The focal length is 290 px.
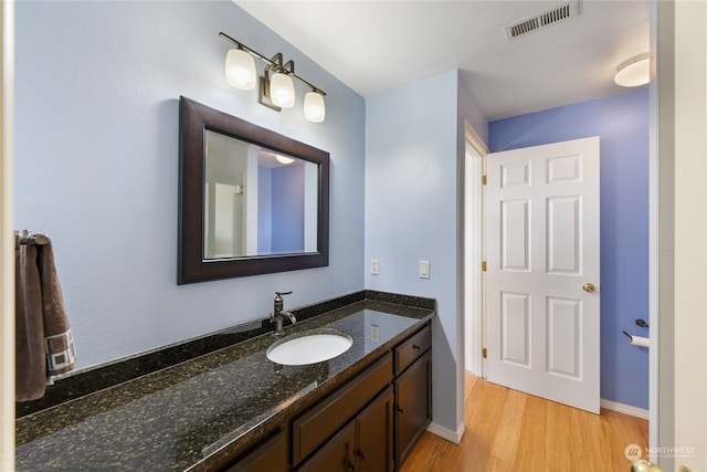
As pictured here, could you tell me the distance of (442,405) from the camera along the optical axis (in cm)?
188

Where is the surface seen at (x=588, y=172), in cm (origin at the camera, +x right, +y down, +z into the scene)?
(175, -47, 214)

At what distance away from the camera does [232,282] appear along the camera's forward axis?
1.32m

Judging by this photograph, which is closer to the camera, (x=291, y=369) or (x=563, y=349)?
(x=291, y=369)

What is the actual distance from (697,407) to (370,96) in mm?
2226

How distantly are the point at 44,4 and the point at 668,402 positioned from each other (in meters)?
1.80

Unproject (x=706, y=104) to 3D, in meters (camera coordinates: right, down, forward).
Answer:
(0.54, -0.20, 0.44)

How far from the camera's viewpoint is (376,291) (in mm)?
2148

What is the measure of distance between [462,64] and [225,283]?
1.87 metres

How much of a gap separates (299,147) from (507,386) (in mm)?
2547

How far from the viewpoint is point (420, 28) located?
1482 millimetres

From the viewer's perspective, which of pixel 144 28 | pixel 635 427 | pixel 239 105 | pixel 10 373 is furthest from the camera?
pixel 635 427

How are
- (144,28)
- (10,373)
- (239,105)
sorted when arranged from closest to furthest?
(10,373) < (144,28) < (239,105)

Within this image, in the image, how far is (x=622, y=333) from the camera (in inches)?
84.4

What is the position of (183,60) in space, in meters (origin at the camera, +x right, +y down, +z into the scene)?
(-0.68, -0.70, 1.14)

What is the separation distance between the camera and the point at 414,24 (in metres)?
1.46

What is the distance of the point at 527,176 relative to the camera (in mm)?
2377

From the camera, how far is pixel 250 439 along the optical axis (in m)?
0.73

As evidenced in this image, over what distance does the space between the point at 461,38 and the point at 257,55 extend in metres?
1.08

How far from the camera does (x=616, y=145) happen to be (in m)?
2.18

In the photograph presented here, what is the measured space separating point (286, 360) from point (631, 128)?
286 centimetres

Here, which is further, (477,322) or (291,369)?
(477,322)

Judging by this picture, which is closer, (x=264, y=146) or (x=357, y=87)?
(x=264, y=146)
